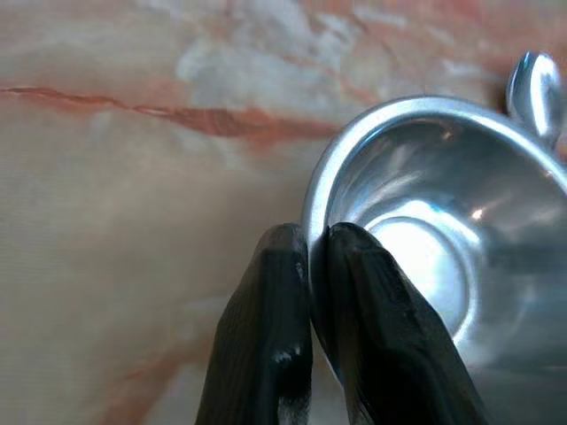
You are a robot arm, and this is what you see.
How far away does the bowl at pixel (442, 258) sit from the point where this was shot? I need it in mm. 154 millimeters
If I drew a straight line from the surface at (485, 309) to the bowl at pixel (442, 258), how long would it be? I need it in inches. 1.0 inches
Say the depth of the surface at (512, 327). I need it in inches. 5.5 inches
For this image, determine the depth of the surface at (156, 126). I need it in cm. 15.9 centimeters
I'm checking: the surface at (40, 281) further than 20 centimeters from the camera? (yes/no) No
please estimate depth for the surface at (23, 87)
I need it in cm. 15.4 centimeters
